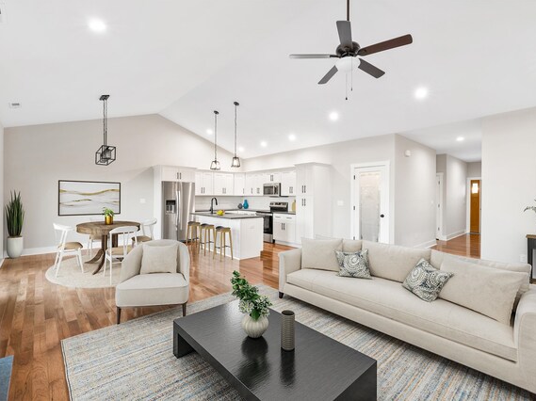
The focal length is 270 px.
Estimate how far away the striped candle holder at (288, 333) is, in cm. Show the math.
Edge pixels: (288, 309), (287, 351)
True span ≈ 28.5 cm
Span in pixels = sqrt((288 - 287)^2 + (351 - 309)^2) = 42 px
Depth = focal length * true span / span in pixels = 270 * 28.5 / 42 = 183.2 cm
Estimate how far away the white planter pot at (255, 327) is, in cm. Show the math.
Edge pixels: (241, 325), (268, 325)
True span ≈ 19.4 cm
Span in pixels = 268 - 241 = 27 px
Depth = focal length * true span / span in pixels = 270 * 19.4 / 27 = 194.0 cm
